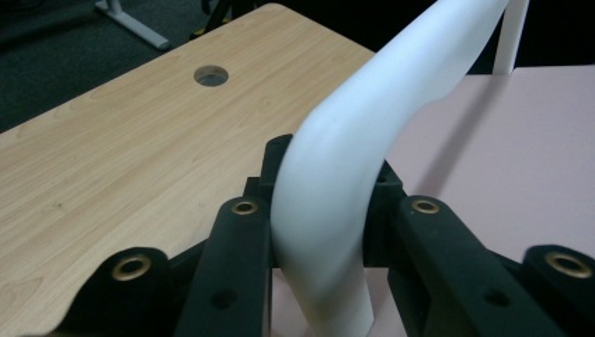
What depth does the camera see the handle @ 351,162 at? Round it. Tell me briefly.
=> Maybe 8cm.
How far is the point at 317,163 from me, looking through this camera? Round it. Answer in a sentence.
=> I'd estimate 8cm.
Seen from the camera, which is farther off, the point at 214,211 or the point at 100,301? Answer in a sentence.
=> It's the point at 214,211.
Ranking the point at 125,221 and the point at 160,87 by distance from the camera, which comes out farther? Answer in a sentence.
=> The point at 160,87 is further.
